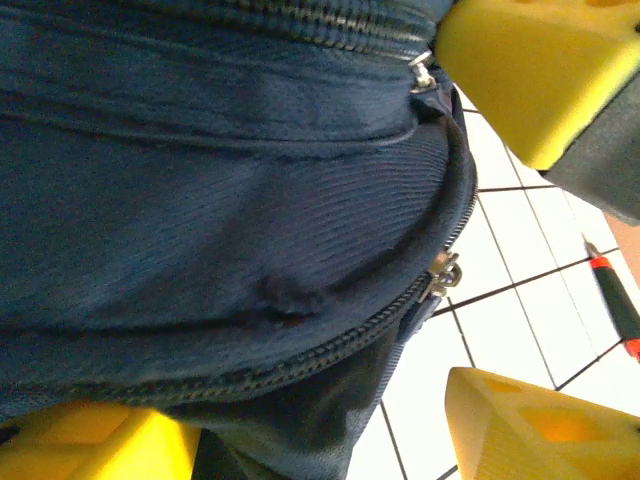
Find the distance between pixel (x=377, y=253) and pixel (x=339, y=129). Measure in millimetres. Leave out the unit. 22
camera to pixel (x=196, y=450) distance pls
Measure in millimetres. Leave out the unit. 89
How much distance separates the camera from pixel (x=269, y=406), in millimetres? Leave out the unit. 64
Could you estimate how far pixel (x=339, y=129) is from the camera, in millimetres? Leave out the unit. 65
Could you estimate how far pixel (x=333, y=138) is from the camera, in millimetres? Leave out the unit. 64
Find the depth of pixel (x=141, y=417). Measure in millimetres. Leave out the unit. 66
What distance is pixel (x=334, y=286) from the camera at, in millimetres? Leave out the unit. 63
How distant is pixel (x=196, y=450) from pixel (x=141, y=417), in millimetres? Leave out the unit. 29
